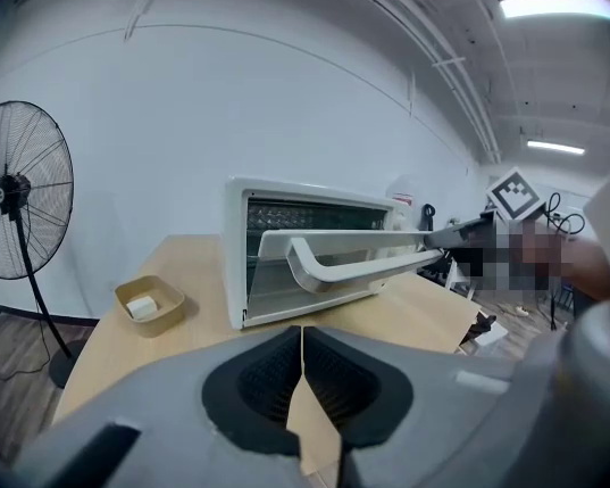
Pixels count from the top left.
> Report the depth value at point column 416, row 200. In meters, please. Digits only.
1.53
> please estimate depth for point column 253, row 238
In meters, please. Digits only.
0.27
> camera to point column 417, row 238 distance pls
In meters, please. Digits only.
0.26
> need distance point column 416, row 200 to point column 442, row 140
In meters, please. Digits only.
1.46
> Tell me the distance between the camera and point column 250, row 209. In meters, please. Digits only.
0.25
> what is distance of point column 425, row 130 to the camera
In meters, please. Digits only.
1.68
> Straight-line distance, point column 367, row 101 to point column 425, row 130 (meters)? Digits only.
1.08
